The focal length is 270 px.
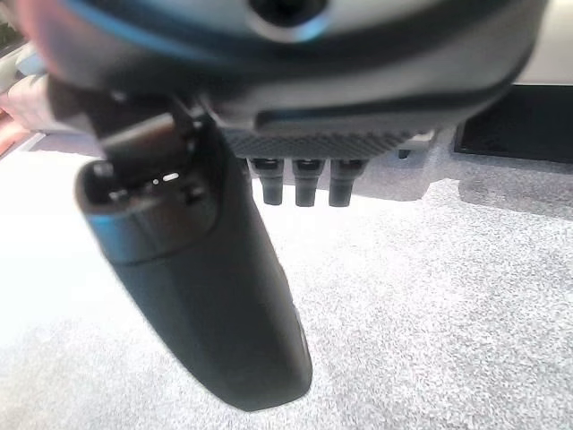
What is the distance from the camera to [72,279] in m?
0.808

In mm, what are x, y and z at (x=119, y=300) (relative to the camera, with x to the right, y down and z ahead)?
(-441, 200, 705)

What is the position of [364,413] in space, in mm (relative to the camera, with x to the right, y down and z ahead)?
(118, 290, 415)

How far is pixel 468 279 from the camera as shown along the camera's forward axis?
0.485 meters

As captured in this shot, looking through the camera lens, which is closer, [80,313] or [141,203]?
[141,203]

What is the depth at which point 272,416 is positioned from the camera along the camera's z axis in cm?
44.9

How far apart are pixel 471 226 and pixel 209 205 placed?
0.624 meters

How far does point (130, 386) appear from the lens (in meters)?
0.554

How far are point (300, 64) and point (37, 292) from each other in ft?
3.648

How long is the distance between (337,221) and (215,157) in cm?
61.6

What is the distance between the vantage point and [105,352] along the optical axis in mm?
621

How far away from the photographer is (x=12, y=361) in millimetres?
682

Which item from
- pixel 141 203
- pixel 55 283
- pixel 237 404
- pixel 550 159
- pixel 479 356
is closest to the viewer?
pixel 141 203

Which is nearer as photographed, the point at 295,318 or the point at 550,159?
the point at 295,318

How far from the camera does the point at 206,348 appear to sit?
0.245 ft

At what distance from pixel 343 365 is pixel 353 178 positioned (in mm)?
437

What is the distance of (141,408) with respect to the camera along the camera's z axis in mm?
521

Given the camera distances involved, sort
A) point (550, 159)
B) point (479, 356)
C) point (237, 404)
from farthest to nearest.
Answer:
point (550, 159), point (479, 356), point (237, 404)

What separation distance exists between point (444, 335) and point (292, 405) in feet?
0.906

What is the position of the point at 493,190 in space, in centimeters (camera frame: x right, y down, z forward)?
(44.2, -7.3, 58.1)

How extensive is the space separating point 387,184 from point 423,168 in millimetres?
97

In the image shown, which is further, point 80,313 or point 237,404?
point 80,313

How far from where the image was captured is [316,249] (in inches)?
24.69
